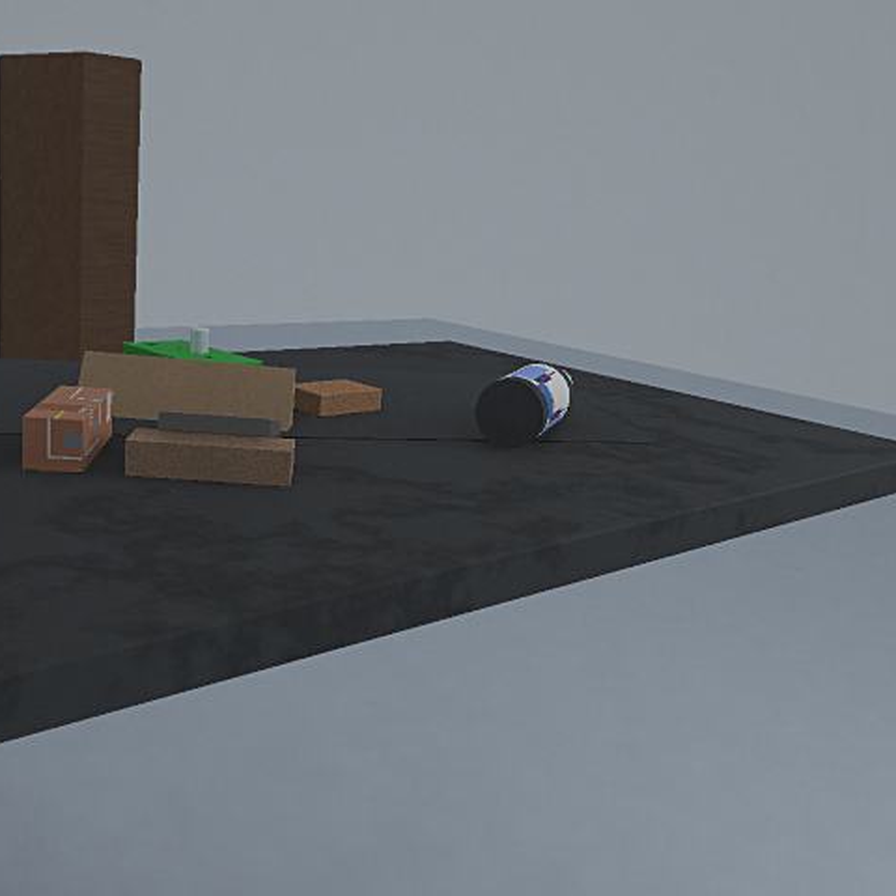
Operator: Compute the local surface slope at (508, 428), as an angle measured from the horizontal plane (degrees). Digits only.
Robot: 90
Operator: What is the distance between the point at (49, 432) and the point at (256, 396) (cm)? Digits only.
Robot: 19.7
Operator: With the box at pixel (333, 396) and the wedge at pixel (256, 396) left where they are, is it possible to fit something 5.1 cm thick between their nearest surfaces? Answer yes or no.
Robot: No
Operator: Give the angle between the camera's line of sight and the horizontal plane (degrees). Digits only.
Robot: 13
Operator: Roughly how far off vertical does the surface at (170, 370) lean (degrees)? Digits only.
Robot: 34
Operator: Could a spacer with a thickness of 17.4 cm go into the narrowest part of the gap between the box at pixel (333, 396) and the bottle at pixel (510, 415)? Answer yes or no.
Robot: No
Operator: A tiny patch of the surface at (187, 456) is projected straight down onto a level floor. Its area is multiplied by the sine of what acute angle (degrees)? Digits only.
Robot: 0
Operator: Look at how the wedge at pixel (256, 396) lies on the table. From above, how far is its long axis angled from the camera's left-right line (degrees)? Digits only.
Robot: 0
